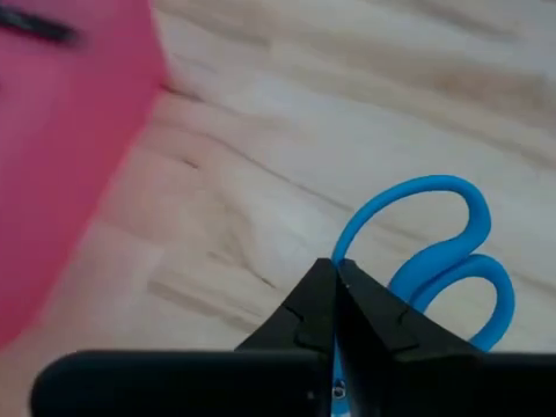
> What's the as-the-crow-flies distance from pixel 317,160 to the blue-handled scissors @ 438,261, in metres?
It's about 0.090 m.
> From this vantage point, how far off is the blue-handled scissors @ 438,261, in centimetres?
Looks like 11.9 cm.
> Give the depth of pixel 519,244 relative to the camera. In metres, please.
About 0.171 m from the camera.
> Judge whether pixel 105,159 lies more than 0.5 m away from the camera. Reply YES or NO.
NO
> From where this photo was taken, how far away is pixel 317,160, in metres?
Depth: 0.193 m.
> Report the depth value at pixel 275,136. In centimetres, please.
Somewhere near 19.9 cm.
